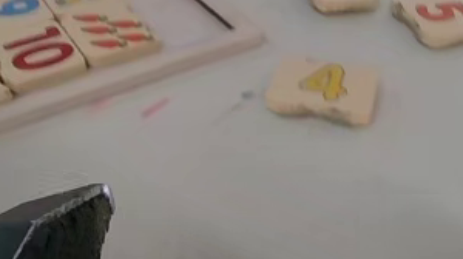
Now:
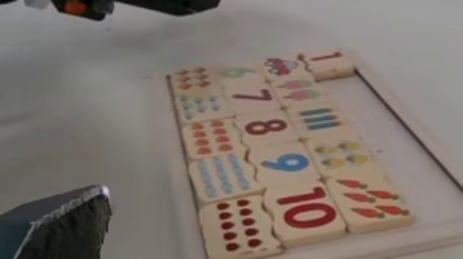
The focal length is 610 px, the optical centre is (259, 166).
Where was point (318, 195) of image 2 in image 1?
[52, 34]
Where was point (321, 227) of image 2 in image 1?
[57, 65]
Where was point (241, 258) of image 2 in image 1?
out of view
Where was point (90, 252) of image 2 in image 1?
on the gripper
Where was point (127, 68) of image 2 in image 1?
out of view
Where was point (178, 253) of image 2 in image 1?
out of view
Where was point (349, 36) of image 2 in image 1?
out of view
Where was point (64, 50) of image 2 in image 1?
out of view
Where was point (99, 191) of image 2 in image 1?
on the gripper
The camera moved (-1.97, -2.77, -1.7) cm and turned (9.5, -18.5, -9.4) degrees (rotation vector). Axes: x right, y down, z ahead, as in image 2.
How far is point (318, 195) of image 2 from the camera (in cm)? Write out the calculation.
Match in image 1: (52, 34)
Lens distortion: small
Without the rotation = (52, 34) rotated by (-9.5, 18.5, 9.4) degrees = (273, 127)
Shift in y = 127 - 195 = -68 px
Pixels from centre = 127 - 166 = -39 px
Depth = (focal length · move down - pixels from centre · move ahead) / shift = (610 · (-2.77) - (-39) · (-1.7)) / (-68) = (-1689.7 - 66.3) / (-68) = -1756 / (-68) = 25.8 cm
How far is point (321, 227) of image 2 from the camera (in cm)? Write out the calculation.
Match in image 1: (57, 65)
Lens distortion: small
Without the rotation = (57, 65) rotated by (-9.5, 18.5, 9.4) degrees = (272, 156)
Shift in y = 156 - 227 = -71 px
Pixels from centre = 156 - 166 = -10 px
Depth = (focal length · move down - pixels from centre · move ahead) / shift = (610 · (-2.77) - (-10) · (-1.7)) / (-71) = (-1689.7 - 17) / (-71) = -1706.7 / (-71) = 24.0 cm
